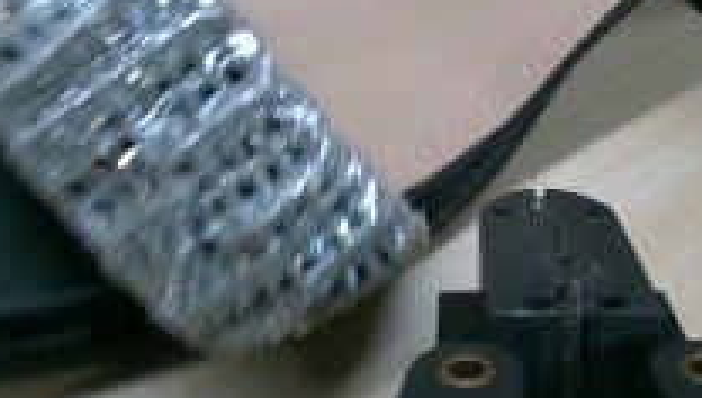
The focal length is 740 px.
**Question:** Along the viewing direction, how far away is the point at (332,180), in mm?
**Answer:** Maybe 104 mm.

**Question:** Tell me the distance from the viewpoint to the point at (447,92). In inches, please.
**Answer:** 5.3 in or so.

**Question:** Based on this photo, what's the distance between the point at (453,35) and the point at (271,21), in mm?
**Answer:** My estimate is 35 mm.

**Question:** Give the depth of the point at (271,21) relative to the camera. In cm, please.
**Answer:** It's about 14.4 cm away.

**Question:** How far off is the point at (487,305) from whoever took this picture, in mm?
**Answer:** Approximately 76 mm.

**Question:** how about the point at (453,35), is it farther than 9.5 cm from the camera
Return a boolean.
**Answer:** True

